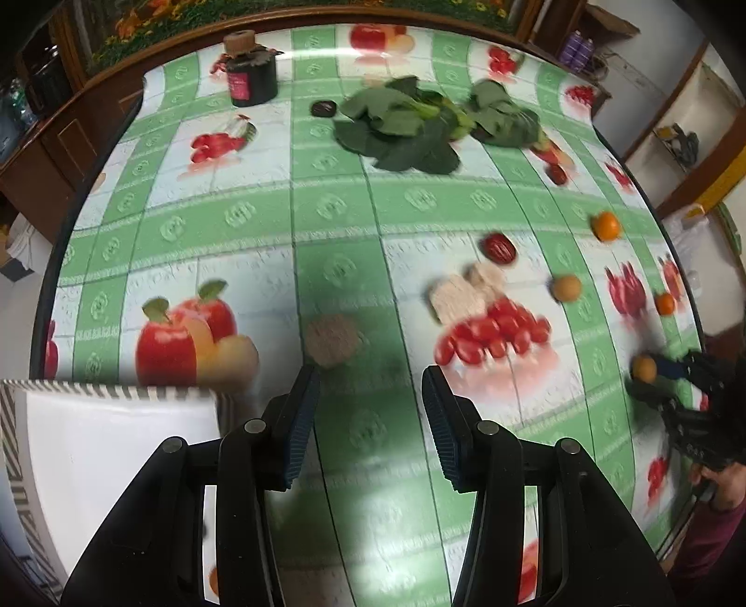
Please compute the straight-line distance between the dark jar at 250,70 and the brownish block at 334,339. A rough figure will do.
11 in
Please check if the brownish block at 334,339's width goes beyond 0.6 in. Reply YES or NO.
YES
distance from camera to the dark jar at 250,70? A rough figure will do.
8 in
